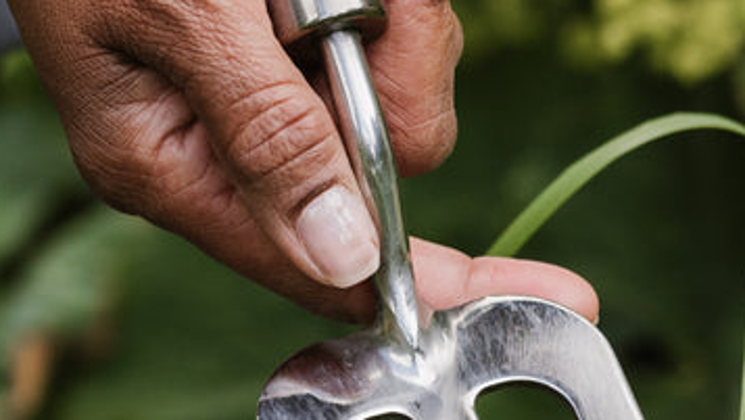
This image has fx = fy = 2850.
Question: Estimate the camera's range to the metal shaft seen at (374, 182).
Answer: 603 mm

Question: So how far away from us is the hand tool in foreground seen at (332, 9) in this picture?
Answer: 604 mm

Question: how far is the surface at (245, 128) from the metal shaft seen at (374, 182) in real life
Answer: 32 mm

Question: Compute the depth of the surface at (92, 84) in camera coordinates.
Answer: 607 mm

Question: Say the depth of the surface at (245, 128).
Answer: 591 mm

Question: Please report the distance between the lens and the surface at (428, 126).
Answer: 630 mm

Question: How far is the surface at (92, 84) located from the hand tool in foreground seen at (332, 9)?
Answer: 54 mm

